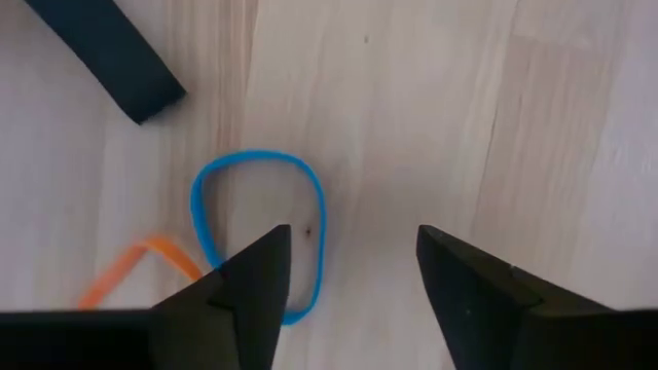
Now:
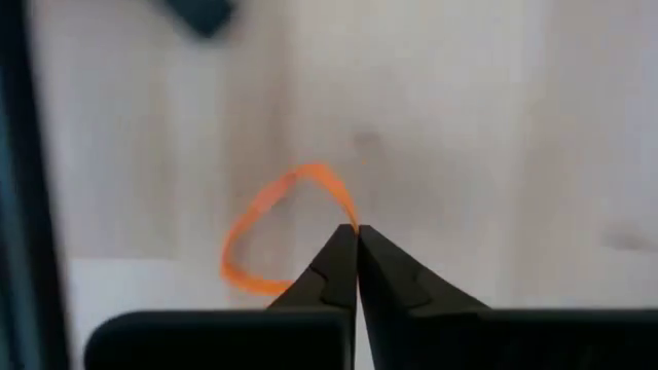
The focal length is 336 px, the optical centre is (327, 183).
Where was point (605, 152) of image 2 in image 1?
[541, 262]
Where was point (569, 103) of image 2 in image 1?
[509, 213]
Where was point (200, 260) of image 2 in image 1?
hidden
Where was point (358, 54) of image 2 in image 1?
[307, 147]
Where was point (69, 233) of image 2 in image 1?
out of view
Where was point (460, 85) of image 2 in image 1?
[406, 187]
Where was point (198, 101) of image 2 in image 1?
[135, 176]
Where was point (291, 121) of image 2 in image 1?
[232, 206]
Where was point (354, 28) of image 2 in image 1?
[305, 121]
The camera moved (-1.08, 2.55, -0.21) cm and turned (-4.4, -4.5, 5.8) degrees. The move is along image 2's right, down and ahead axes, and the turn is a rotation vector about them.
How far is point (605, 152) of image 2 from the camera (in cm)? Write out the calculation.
In image 1: (541, 262)
Lens distortion: small
Without the rotation = (541, 262) rotated by (4.4, 4.5, -5.8) degrees = (583, 215)
Disparity in y = 215 − 152 = 63 px
Pixels from centre = 215 − 183 = 32 px
Depth = (focal length × move down − pixels from centre × move ahead) / disparity = (336 × 2.55 − 32 × (-0.21)) / 63 = (856.8 − (-6.72)) / 63 = 863.52 / 63 = 13.7 cm
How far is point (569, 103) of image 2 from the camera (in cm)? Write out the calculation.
In image 1: (509, 213)
Lens distortion: small
Without the rotation = (509, 213) rotated by (4.4, 4.5, -5.8) degrees = (545, 167)
Disparity in y = 167 − 103 = 64 px
Pixels from centre = 167 − 183 = -16 px
Depth = (focal length × move down − pixels from centre × move ahead) / disparity = (336 × 2.55 − (-16) × (-0.21)) / 64 = (856.8 − 3.36) / 64 = 853.44 / 64 = 13.3 cm
